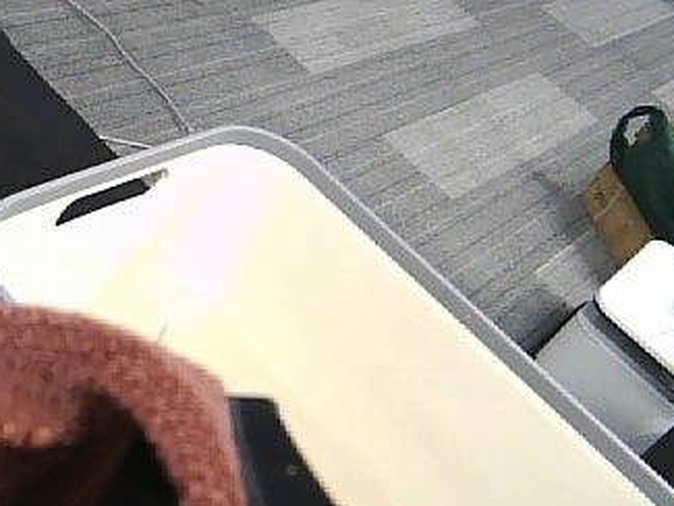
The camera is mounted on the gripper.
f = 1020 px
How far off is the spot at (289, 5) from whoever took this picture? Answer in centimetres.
Looks like 292.3 centimetres.
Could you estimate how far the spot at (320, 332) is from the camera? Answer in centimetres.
The depth is 66.7 centimetres.
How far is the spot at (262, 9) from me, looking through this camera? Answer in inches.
111.3 inches from the camera.
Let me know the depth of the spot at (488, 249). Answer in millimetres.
Roughly 2536 millimetres from the viewpoint.
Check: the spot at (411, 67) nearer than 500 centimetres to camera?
yes
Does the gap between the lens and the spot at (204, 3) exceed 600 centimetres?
no
